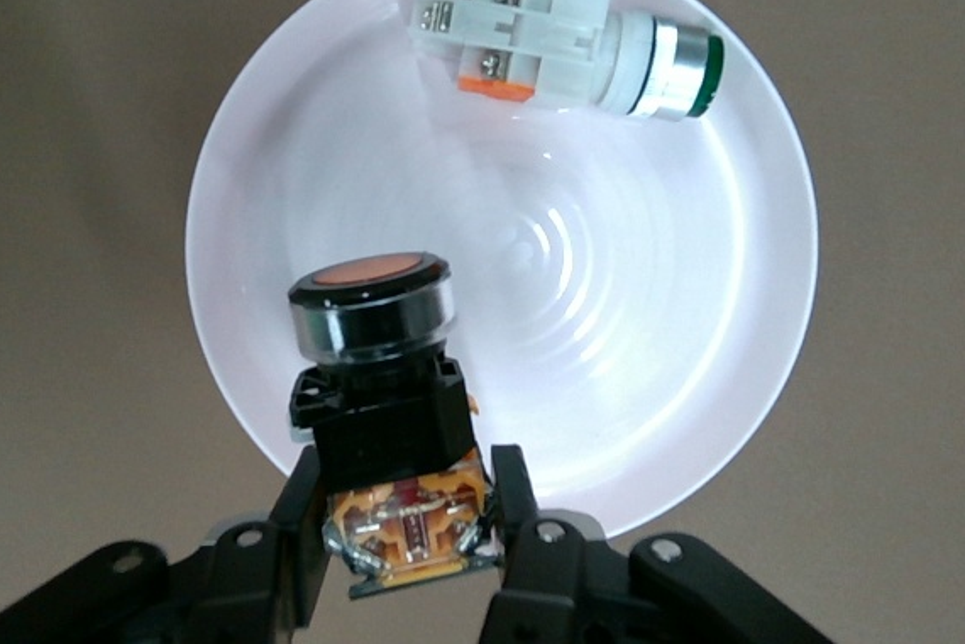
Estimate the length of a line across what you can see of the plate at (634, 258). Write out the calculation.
Physical size ≈ 18.3 cm
Opposite edges: (198, 163), (815, 282)
Size in pixels = √((815 - 198)² + (282 - 163)²) = 628 px
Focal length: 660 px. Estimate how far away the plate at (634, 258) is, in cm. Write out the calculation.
Depth = focal length · physical size / size in pixels = 660 · 18.3 / 628 = 19.2 cm
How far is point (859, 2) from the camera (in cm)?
19.5
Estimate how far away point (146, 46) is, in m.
0.20
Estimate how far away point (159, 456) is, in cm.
22.3
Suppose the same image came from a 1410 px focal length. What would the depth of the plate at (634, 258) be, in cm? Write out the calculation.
Depth = focal length · physical size / size in pixels = 1410 · 18.3 / 628 = 41.1 cm
